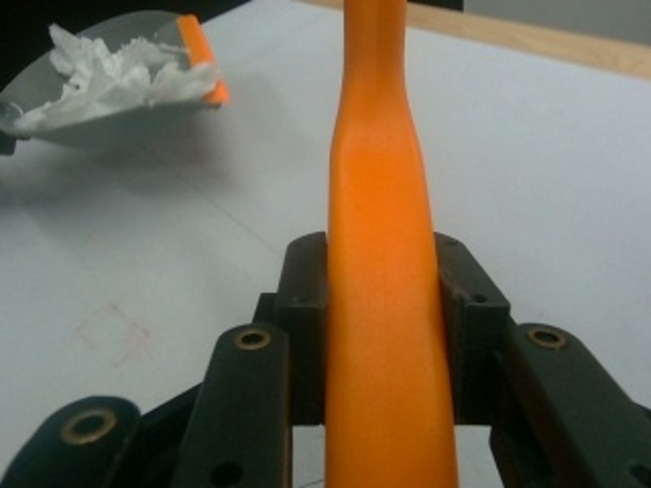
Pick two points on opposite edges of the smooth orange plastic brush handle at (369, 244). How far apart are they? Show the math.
True size: about 2.2 cm
Opposite edges: (328, 244), (434, 244)
Size in the image = 434 - 328 = 106 px
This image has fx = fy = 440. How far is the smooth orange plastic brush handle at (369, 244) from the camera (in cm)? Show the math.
Depth = focal length * true size / size in the image = 440 * 2.2 / 106 = 9.1 cm
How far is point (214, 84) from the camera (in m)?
0.27
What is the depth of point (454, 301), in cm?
7.9
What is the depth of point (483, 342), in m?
0.08
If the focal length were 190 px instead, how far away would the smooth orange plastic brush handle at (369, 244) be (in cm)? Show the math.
Depth = focal length * true size / size in the image = 190 * 2.2 / 106 = 3.9 cm
